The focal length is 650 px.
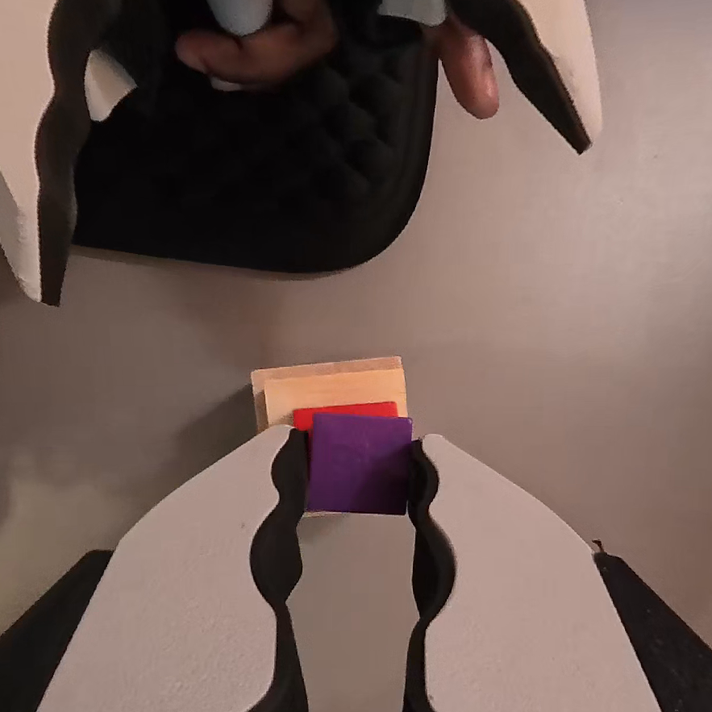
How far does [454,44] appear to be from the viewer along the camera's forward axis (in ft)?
0.670

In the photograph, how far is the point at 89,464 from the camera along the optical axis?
25.5 cm

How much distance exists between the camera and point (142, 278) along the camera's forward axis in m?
0.266

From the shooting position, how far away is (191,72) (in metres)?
0.259

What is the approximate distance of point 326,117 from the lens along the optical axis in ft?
0.863

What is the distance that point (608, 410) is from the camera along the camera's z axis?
281 millimetres

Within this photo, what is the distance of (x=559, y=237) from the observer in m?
0.287

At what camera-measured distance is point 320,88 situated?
264mm
